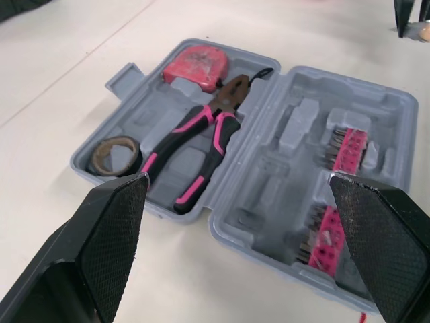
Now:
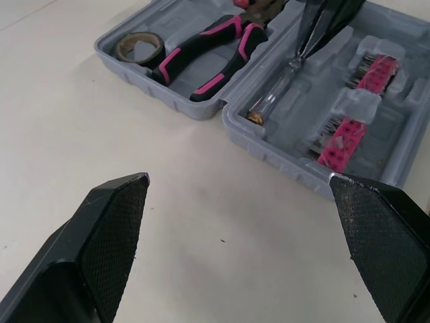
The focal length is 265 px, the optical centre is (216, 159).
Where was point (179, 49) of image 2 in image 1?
[155, 154]
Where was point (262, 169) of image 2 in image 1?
[256, 274]
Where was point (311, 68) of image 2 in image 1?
[286, 152]
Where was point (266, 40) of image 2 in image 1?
[239, 127]
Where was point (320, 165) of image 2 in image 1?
[312, 269]
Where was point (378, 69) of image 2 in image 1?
[350, 145]
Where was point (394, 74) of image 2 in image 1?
[365, 148]
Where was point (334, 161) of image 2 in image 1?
[325, 261]
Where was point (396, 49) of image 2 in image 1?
[362, 120]
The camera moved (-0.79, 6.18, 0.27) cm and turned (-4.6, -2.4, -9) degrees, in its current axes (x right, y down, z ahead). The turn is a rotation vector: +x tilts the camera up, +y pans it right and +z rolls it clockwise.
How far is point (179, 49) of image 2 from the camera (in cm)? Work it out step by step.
Same point in image 1: (155, 154)
Lens distortion: small
Without the rotation = (155, 154) rotated by (4.6, 2.4, 9) degrees = (169, 124)
Disparity in y = 124 − 49 = 75 px
Pixels from centre = 124 − 159 = -35 px
Depth = (focal length × move down − pixels from centre × move ahead) ÷ disparity = (265 × 6.18 − (-35) × 0.27) ÷ 75 = (1637.7 − (-9.45)) ÷ 75 = 1647.15 ÷ 75 = 22.0 cm
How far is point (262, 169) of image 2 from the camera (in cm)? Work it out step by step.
Same point in image 1: (256, 274)
Lens distortion: small
Without the rotation = (256, 274) rotated by (4.6, 2.4, 9) degrees = (250, 256)
Disparity in y = 256 − 169 = 87 px
Pixels from centre = 256 − 159 = 97 px
Depth = (focal length × move down − pixels from centre × move ahead) ÷ disparity = (265 × 6.18 − 97 × 0.27) ÷ 87 = (1637.7 − 26.19) ÷ 87 = 1611.51 ÷ 87 = 18.5 cm
